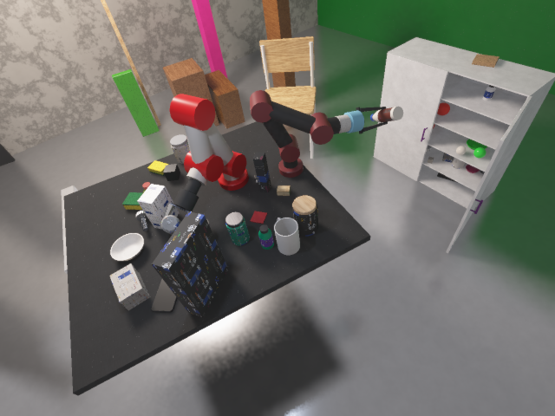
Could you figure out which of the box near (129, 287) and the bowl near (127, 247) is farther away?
the bowl

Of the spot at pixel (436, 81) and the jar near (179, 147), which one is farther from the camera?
the spot at pixel (436, 81)

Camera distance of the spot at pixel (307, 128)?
around 1.16 metres

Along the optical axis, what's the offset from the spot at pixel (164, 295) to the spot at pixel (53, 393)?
around 0.64 metres

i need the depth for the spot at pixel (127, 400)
around 1.64 metres

